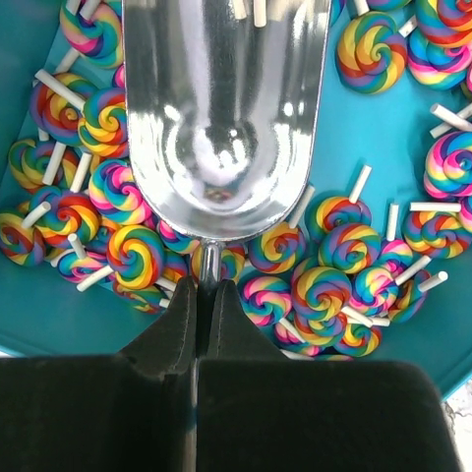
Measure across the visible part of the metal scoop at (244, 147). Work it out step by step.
True size ≈ 5.5 cm
Edge pixels: (130, 147), (312, 147)
Size in pixels = 312 - 130 = 182 px
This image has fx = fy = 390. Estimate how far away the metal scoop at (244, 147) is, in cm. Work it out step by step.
Distance from the camera = focal length * true size / size in pixels = 390 * 5.5 / 182 = 11.8 cm
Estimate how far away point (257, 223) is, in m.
0.124
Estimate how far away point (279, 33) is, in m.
0.101
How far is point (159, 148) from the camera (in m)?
0.118
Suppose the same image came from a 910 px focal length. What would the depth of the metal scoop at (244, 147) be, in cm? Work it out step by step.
Distance from the camera = focal length * true size / size in pixels = 910 * 5.5 / 182 = 27.5 cm
